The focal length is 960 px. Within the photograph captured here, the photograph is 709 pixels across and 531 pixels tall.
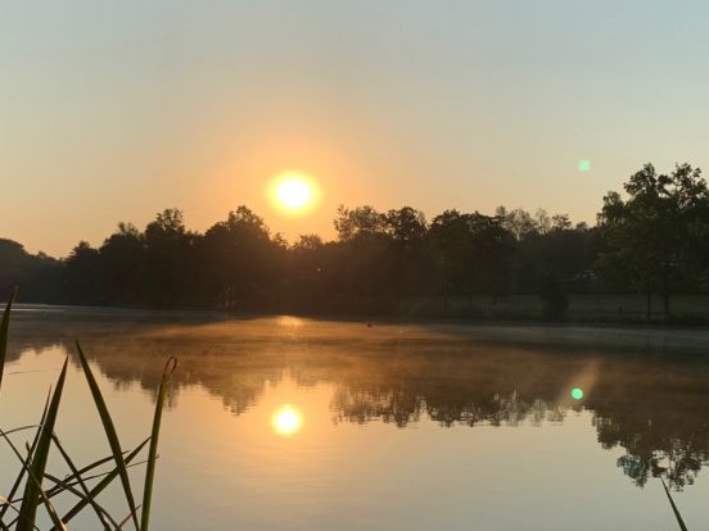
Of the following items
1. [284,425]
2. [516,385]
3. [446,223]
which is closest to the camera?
[284,425]

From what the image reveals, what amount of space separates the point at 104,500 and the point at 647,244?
36.5 meters

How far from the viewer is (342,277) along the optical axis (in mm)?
55972

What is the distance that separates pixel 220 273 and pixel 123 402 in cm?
5367

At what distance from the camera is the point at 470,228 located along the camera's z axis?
5122cm

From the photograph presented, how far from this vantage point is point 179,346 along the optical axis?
2125 centimetres

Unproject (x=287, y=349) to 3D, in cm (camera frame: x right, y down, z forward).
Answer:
(-148, 188, 2147)

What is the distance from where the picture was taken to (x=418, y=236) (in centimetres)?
5491

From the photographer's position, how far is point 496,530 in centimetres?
497

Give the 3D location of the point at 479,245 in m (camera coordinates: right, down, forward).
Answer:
(6.70, -1.04, 51.08)

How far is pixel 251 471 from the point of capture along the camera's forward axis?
6.61m

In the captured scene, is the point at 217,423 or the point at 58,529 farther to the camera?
the point at 217,423

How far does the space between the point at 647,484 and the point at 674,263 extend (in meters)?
34.8

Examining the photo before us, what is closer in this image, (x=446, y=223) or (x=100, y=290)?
(x=446, y=223)

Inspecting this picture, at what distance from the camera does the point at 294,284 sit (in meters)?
58.9

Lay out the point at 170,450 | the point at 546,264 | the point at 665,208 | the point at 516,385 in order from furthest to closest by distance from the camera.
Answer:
the point at 546,264
the point at 665,208
the point at 516,385
the point at 170,450

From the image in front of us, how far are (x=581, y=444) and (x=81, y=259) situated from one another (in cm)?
7760

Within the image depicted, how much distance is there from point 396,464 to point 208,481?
4.70 feet

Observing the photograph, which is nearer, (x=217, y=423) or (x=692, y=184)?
(x=217, y=423)

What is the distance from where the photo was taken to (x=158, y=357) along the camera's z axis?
58.7 ft

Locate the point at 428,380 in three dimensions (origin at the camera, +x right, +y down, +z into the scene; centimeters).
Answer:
(107, 166, 1380)

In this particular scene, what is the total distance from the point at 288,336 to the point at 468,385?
15.6 metres

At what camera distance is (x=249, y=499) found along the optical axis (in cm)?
567
